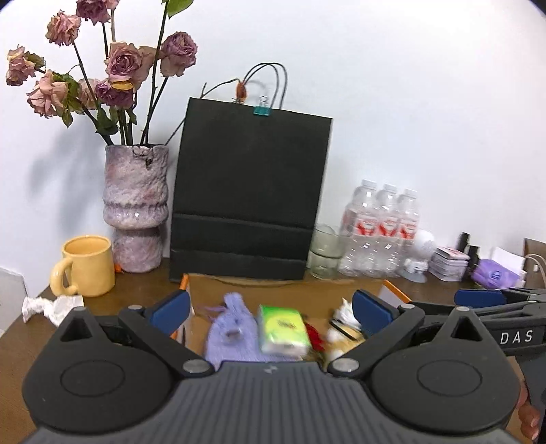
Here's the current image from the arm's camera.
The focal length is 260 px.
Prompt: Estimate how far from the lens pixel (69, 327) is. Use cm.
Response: 6.6 cm

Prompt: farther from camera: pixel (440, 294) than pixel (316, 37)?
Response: yes

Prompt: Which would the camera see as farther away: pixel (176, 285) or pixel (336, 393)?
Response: pixel (176, 285)

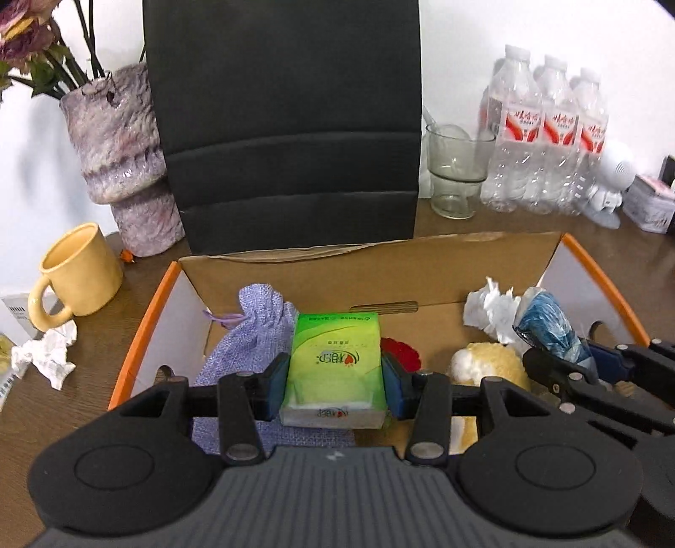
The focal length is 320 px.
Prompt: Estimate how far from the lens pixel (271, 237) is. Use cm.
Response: 33.2 cm

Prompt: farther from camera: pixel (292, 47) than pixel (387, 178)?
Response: no

